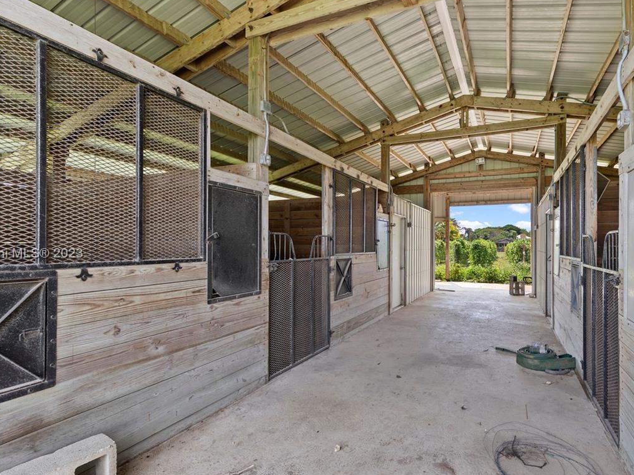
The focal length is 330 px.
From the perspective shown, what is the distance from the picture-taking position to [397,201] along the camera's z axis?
7.22 metres

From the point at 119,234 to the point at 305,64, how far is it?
134 inches

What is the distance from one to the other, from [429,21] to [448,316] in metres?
5.07

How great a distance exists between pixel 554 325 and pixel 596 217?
2941 millimetres

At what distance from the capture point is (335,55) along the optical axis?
15.0ft

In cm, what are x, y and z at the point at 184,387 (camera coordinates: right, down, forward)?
(-94, 117, 276)

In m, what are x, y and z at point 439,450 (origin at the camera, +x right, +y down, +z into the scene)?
(0.86, 1.47, 2.05)

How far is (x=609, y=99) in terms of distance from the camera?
2.12 metres

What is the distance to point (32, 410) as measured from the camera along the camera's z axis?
6.61ft

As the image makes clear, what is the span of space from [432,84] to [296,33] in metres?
3.36

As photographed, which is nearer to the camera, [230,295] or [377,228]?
[230,295]

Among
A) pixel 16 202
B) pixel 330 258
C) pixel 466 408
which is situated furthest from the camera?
pixel 330 258

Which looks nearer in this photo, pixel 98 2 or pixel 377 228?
pixel 98 2

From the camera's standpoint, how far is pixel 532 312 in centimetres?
638

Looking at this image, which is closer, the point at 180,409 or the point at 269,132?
the point at 180,409

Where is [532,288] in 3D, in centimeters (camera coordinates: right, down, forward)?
(635, 150, 839)

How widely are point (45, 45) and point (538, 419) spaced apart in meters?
4.07

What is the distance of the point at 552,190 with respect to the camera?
191 inches

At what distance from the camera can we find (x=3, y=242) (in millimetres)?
2014

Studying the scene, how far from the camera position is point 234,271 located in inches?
128

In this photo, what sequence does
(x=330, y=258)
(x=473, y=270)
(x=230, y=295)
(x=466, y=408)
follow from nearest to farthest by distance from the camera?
(x=466, y=408), (x=230, y=295), (x=330, y=258), (x=473, y=270)

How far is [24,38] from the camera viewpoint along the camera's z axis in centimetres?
215

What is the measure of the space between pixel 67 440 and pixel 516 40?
603 centimetres
